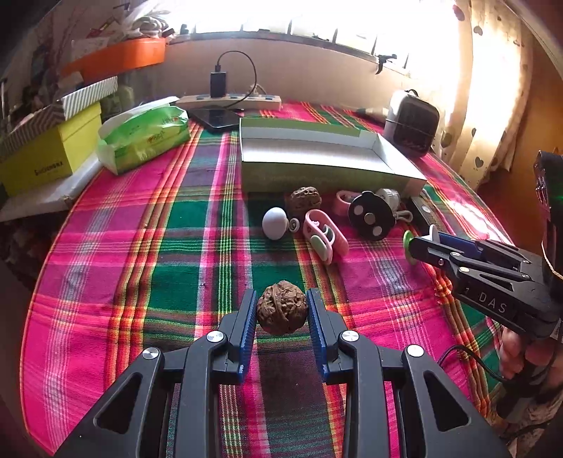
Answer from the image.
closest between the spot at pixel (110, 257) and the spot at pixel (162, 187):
the spot at pixel (110, 257)
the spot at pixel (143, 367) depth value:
53 millimeters
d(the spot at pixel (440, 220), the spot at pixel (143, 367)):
331 millimeters
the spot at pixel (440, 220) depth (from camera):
239 millimeters
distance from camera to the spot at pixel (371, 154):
332 millimeters
